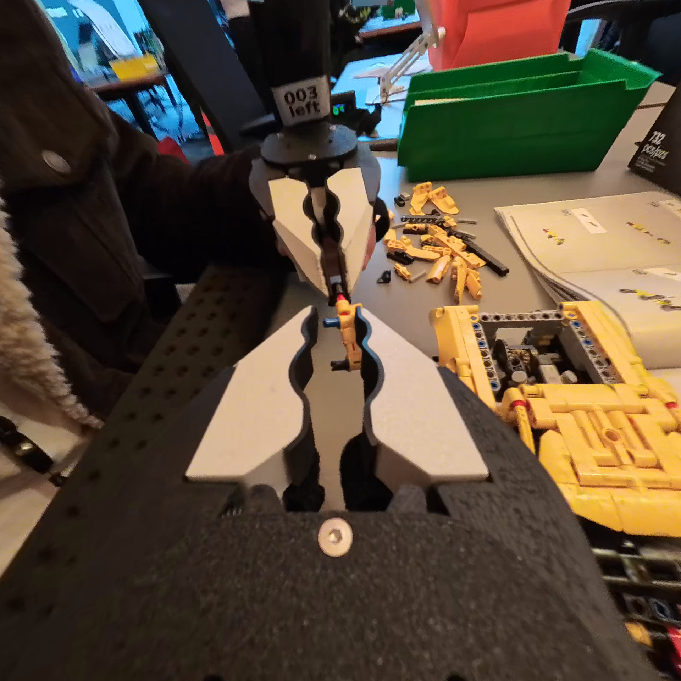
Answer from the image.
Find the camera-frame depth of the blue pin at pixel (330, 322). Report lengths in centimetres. 14.6 cm
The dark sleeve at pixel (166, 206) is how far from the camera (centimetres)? 32.1 cm
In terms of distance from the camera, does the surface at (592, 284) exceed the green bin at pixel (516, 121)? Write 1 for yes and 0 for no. 0
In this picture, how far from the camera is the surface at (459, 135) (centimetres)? 39.8 cm
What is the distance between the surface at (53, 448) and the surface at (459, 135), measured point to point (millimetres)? 553 mm
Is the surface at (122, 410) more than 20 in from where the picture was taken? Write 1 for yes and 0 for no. 0
